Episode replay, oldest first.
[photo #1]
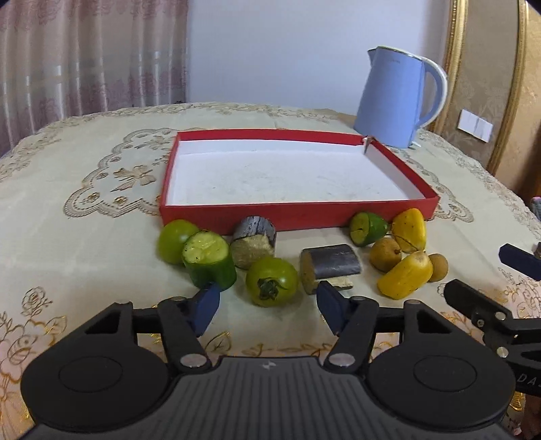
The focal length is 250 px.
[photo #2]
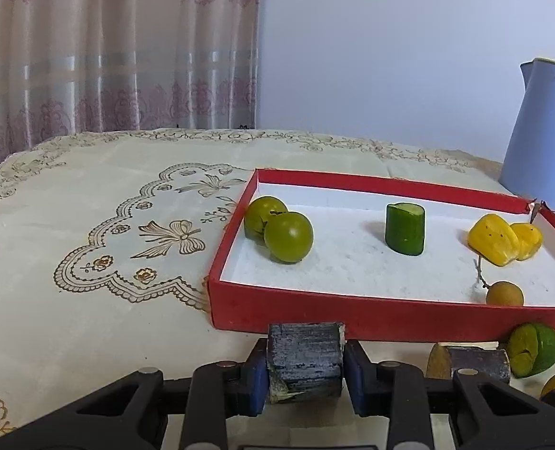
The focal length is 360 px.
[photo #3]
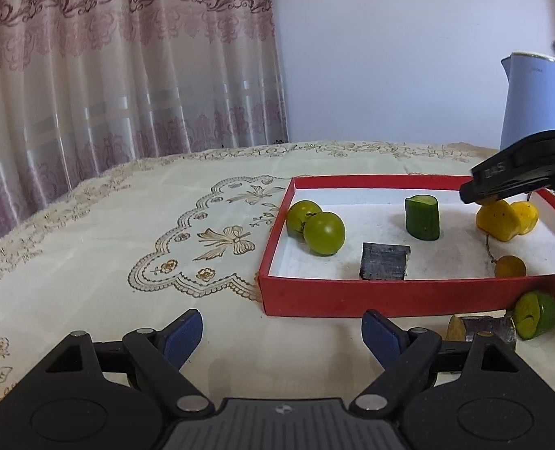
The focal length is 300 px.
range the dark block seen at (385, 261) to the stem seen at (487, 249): 13.4 centimeters
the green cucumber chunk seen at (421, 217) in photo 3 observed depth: 25.2 centimeters
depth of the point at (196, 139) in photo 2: 58.0 centimeters
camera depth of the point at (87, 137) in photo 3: 76.8 centimeters
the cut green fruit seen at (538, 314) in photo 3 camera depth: 13.0 centimeters
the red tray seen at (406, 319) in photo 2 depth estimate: 17.6 centimeters
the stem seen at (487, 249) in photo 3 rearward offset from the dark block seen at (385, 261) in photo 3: 4.8 centimeters
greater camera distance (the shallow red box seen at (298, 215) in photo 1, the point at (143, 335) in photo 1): the shallow red box seen at (298, 215) in photo 1
